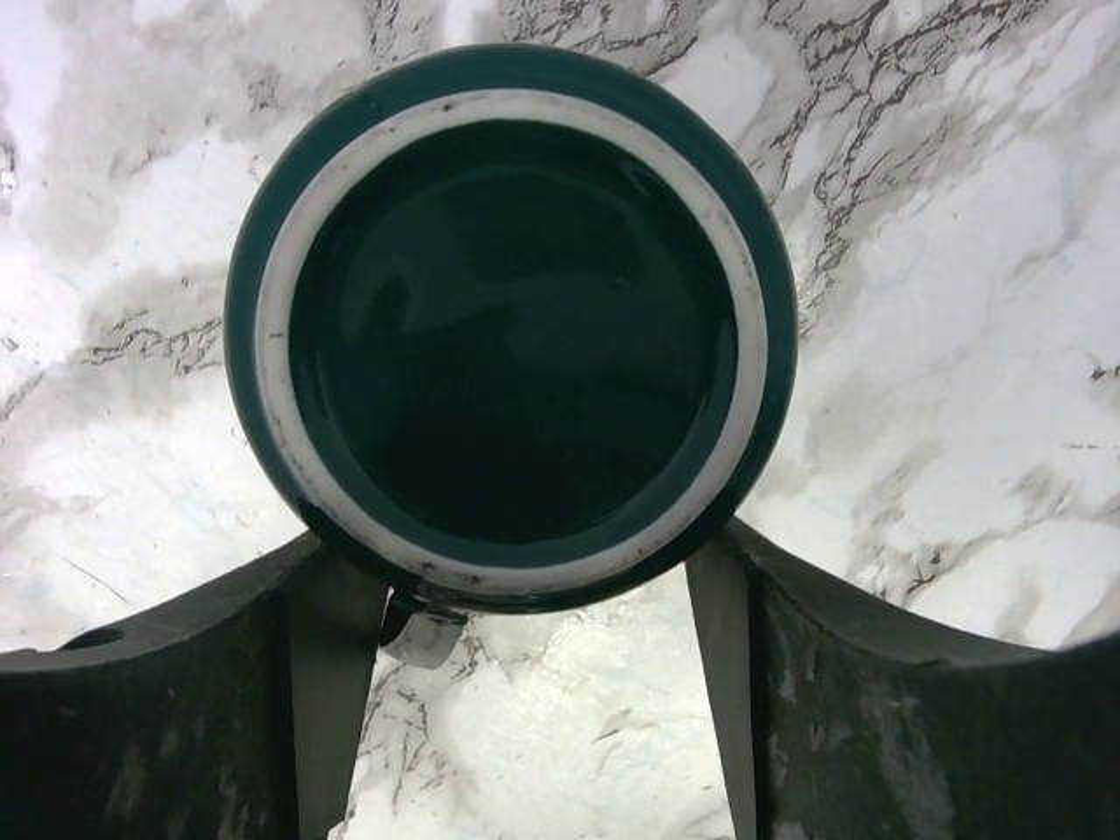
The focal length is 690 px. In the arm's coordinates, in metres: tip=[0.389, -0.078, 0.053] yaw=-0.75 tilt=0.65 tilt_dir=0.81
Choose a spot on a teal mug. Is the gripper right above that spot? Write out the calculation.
Teal mug: pixel (511, 324)
Where the gripper would land: (538, 514)
Error right in the image ~ -0.001 m
Error up in the image ~ 0.044 m
Image right, in the arm's axes = (cos(yaw), sin(yaw)) = (cos(-0.75), sin(-0.75)) = (0.732, -0.682)
Image up, in the arm's axes = (-sin(yaw), cos(yaw)) = (0.682, 0.732)
Move = error right * image right + error up * image up = -0.001 * (0.732, -0.682) + 0.044 * (0.682, 0.732) = (0.029, 0.033) m
Target = tip + move = (0.389, -0.078) + (0.029, 0.033) = (0.418, -0.045) m
Length of the move = sqrt(0.029**2 + 0.033**2) = 0.044 m
Lined up (within 0.02 m)? 0.044 >= 0.02, so no
